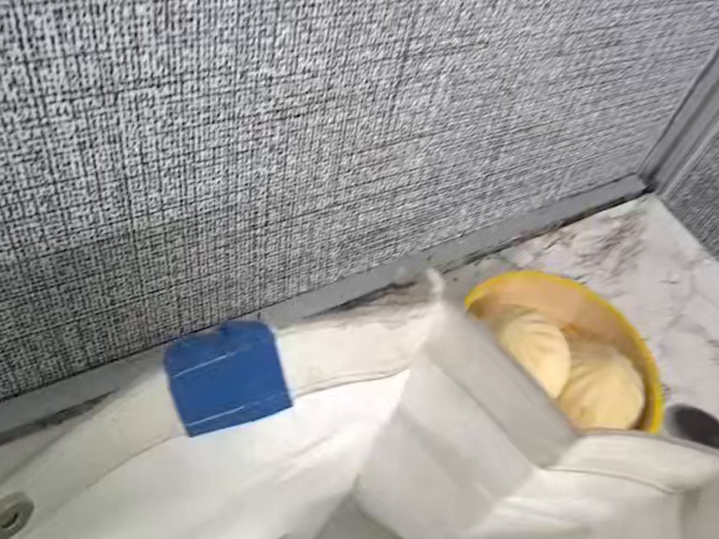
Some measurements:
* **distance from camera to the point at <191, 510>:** 235 mm.
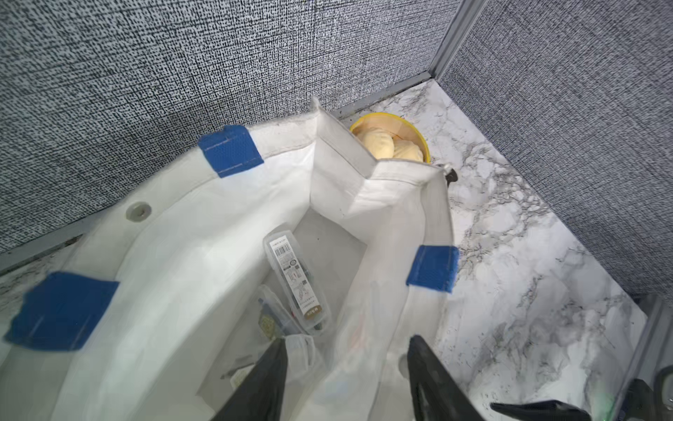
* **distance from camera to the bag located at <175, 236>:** 200 mm.
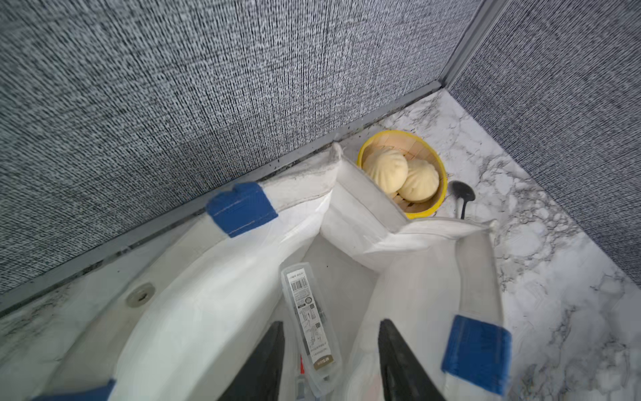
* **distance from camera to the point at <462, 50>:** 544 mm.
